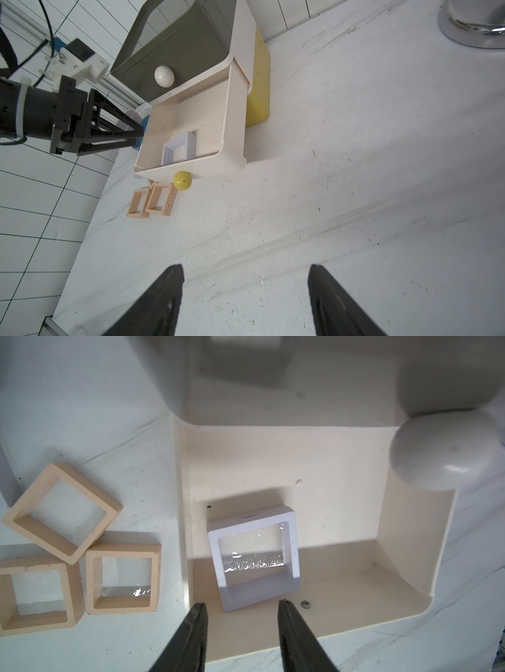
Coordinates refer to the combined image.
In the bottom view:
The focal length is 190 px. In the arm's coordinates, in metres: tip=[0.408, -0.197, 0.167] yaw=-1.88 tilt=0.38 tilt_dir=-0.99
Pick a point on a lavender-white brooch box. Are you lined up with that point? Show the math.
Lavender-white brooch box: at (259, 591)
Where the gripper would land: (214, 545)
Offset right in the image ≈ 0.046 m
Offset up in the image ≈ -0.055 m
Image right, in the arm's axes = (cos(yaw), sin(yaw)) = (cos(-1.88), sin(-1.88)) = (-0.304, -0.953)
Image up, in the arm's axes = (-sin(yaw), cos(yaw)) = (0.953, -0.304)
Move = offset right · image right + offset up · image up = 0.046 · (-0.304, -0.953) + (-0.055) · (0.953, -0.304) = (-0.066, -0.027) m
Target = tip + move = (0.408, -0.197) + (-0.066, -0.027) = (0.342, -0.224) m
Length of the move = √((-0.066)² + (-0.027)²) = 0.071 m
Lined up (within 0.02 m)? 0.071 ≥ 0.02, so no
